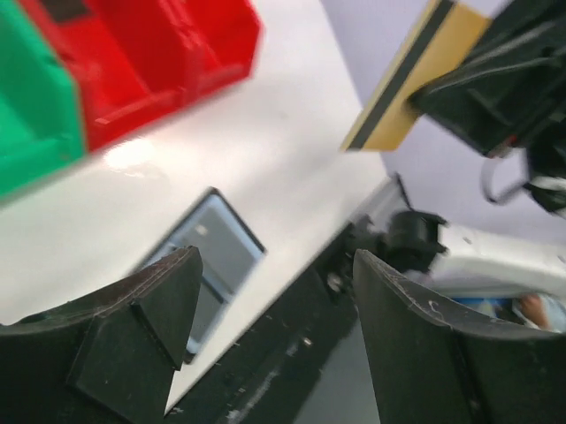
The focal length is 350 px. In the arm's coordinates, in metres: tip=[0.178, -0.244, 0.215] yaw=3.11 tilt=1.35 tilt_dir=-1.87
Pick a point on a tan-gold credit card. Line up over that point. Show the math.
Tan-gold credit card: pixel (448, 28)
Where the gripper would land: (88, 288)
Gap right in the image ≈ 0.036 m
Gap up in the image ≈ 0.105 m
Image right, in the arm's axes = (cos(yaw), sin(yaw)) = (cos(3.11), sin(3.11)) = (-1.000, 0.032)
Image up, in the arm's axes = (-sin(yaw), cos(yaw)) = (-0.032, -1.000)
Move = gap right × image right + gap up × image up = 0.036 × (-1.000, 0.032) + 0.105 × (-0.032, -1.000) = (-0.039, -0.104) m
New position = tip + move = (0.178, -0.244) + (-0.039, -0.104) = (0.139, -0.348) m
Length of the move = √((-0.039)² + (-0.104)²) = 0.111 m
Lined up before the move (within 0.02 m)? 0.111 ≥ 0.02, so no
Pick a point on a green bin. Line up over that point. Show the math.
Green bin: pixel (42, 139)
Where the gripper would land: (88, 288)
Gap right in the image ≈ -0.065 m
Gap up in the image ≈ 0.092 m
Image right, in the arm's axes = (cos(yaw), sin(yaw)) = (cos(3.11), sin(3.11)) = (-1.000, 0.032)
Image up, in the arm's axes = (-sin(yaw), cos(yaw)) = (-0.032, -1.000)
Move = gap right × image right + gap up × image up = -0.065 × (-1.000, 0.032) + 0.092 × (-0.032, -1.000) = (0.062, -0.094) m
New position = tip + move = (0.178, -0.244) + (0.062, -0.094) = (0.240, -0.338) m
Length of the move = √(0.062² + (-0.094)²) = 0.113 m
Lined up before the move (within 0.02 m)? 0.113 ≥ 0.02, so no
